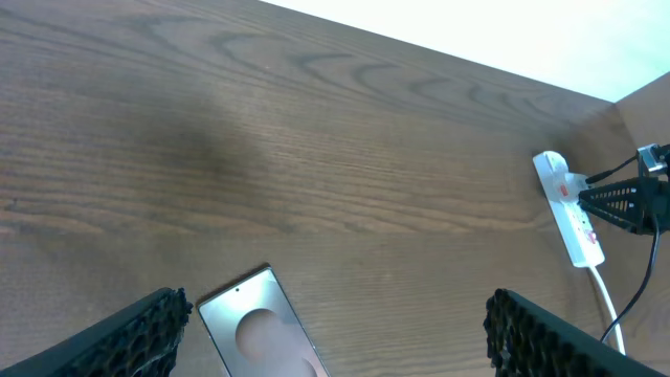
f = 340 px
The spot at pixel (x=304, y=304) lies at roughly 349 mm from the camera.
The spot at pixel (x=287, y=248) is at a depth of 365 mm.
Straight-line distance, the spot at pixel (x=563, y=334) to the spot at pixel (x=287, y=248): 313 mm.
The distance between the lens and the spot at pixel (x=641, y=155) is 502 mm.
Looking through the camera, the spot at pixel (x=563, y=334) is about 71 mm away.
The camera is separated from the spot at pixel (x=216, y=189) by 357 mm.
Of the two, the spot at pixel (x=250, y=169) and the spot at pixel (x=82, y=184), the farther is the spot at pixel (x=250, y=169).
The 3D distance between the spot at pixel (x=82, y=184) and the spot at pixel (x=216, y=189) comes to 117 mm.
